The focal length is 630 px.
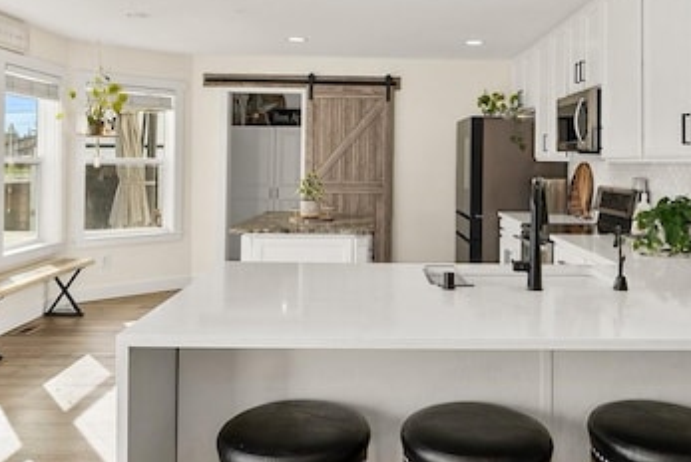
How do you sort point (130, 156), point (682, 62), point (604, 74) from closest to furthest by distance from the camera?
point (682, 62) < point (604, 74) < point (130, 156)

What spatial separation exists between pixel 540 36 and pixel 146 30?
9.98 ft

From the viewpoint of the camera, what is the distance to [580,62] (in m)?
3.67

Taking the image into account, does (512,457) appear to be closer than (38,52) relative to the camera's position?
Yes

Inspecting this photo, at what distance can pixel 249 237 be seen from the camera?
14.9 feet

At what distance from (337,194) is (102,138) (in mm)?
2182

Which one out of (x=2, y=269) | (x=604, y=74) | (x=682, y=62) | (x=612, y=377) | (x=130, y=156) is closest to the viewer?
(x=612, y=377)

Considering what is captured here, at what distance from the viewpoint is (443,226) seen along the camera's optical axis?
628 cm

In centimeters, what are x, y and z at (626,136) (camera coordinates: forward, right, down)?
(298, 139, -47)

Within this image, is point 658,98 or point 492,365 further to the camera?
point 658,98

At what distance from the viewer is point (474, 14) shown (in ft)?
13.1

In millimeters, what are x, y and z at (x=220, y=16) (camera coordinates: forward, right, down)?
(4259, -855, -1477)

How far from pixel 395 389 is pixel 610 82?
210 centimetres

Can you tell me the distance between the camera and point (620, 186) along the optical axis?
400 centimetres

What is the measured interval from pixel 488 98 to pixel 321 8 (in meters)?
1.89

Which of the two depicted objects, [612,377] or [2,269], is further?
[2,269]

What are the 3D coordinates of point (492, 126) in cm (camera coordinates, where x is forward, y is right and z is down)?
(497, 120, -85)

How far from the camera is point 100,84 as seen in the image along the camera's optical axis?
16.9 ft

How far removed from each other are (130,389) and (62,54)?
182 inches

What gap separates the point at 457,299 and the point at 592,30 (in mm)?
2255

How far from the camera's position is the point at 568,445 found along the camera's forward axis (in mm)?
1986

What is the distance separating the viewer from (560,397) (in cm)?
197

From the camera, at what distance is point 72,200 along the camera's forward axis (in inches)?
225
